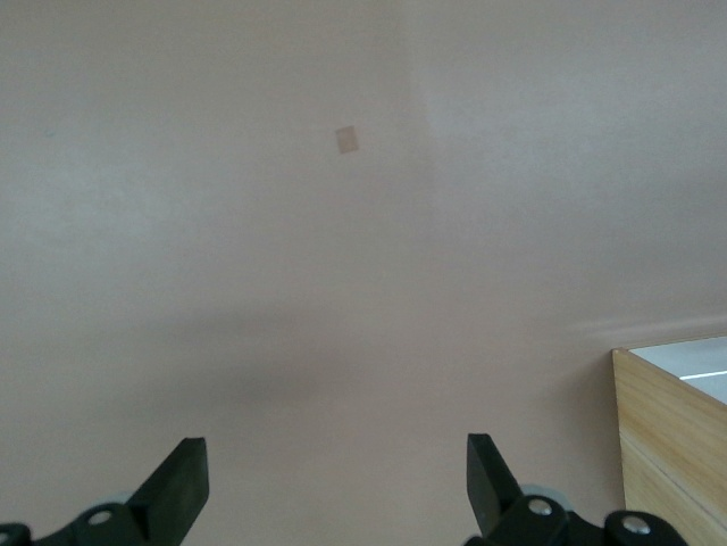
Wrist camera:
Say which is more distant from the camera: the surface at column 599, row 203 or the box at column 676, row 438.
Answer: the surface at column 599, row 203
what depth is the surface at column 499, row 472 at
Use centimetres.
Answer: 12.1 centimeters
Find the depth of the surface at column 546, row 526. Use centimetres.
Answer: 9.7 centimeters
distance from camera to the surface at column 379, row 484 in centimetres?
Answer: 59.6 centimeters
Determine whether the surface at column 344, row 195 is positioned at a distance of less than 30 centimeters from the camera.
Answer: no
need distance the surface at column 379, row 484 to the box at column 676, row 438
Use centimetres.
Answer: 35.4 centimeters
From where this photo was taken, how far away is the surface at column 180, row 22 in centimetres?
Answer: 52.7 centimeters
